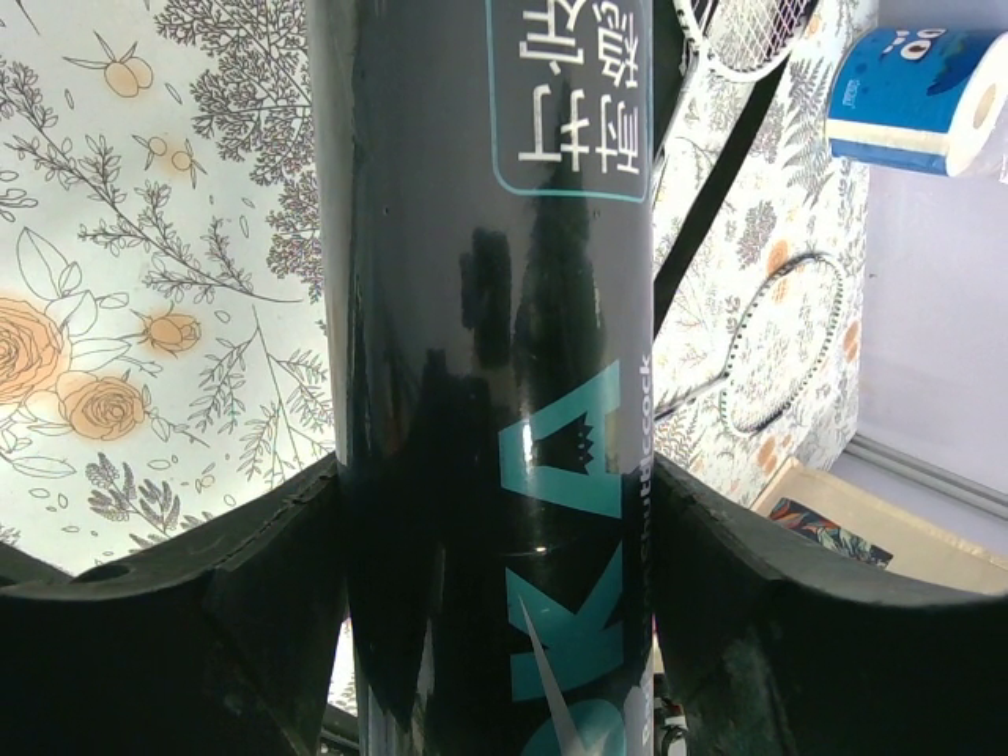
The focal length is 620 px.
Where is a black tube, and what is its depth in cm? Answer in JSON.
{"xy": [489, 252], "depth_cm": 9.6}
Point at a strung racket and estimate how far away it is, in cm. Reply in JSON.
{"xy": [781, 345], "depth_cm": 65.3}
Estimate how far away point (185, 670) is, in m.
0.070
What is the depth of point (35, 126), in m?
0.197
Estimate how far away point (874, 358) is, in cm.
85.3
